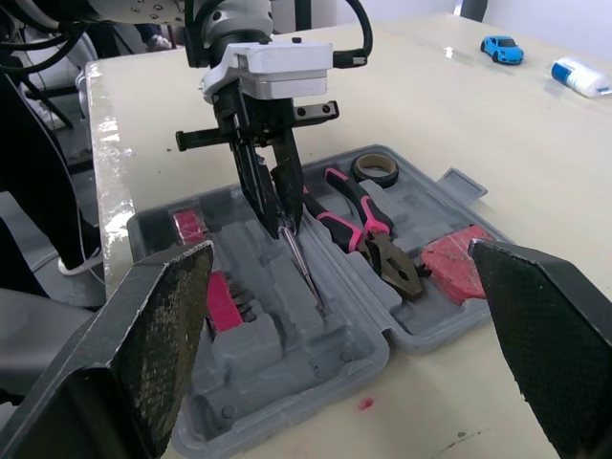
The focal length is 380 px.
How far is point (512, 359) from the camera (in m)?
0.083
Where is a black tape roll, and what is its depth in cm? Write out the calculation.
Position in the image: (375, 170)
Edge pixels: (351, 163), (398, 174)
Size in pixels = √((398 − 351)² + (174 − 163)²) = 48 px
Real size ≈ 4.4 cm
Depth = focal length × real size ÷ size in pixels = 380 × 4.4 ÷ 48 = 34.8 cm
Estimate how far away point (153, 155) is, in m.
0.416
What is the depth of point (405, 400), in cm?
20.2
